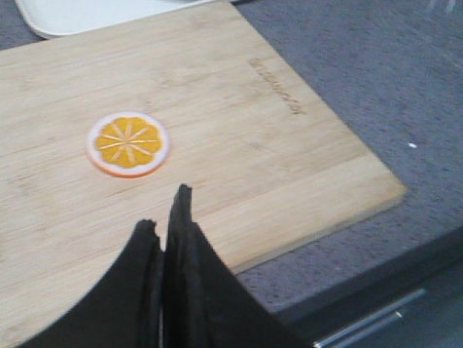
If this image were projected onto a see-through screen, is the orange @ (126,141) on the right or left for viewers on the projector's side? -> left
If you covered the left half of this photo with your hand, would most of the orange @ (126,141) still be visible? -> no
